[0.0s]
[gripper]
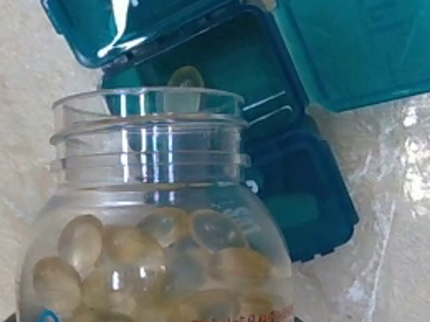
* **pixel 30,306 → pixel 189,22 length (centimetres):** 6.4
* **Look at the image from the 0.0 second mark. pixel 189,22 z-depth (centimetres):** 13.3
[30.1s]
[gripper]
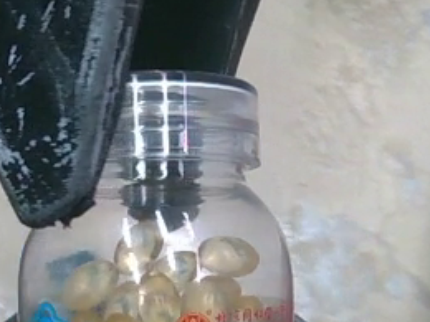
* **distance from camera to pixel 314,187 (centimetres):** 45.1
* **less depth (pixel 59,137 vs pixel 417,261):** pixel 59,137
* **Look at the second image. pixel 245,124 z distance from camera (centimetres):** 11.8
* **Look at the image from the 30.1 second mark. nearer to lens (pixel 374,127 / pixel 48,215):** pixel 48,215
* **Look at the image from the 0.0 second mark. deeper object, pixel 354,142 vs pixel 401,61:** pixel 354,142
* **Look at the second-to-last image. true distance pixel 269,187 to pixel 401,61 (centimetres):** 3.8
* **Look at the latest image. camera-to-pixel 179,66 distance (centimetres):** 13.5
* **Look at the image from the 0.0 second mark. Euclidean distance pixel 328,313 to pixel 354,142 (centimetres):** 4.8
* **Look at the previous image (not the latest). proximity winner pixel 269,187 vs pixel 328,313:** pixel 269,187
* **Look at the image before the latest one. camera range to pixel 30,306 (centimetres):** 10.5
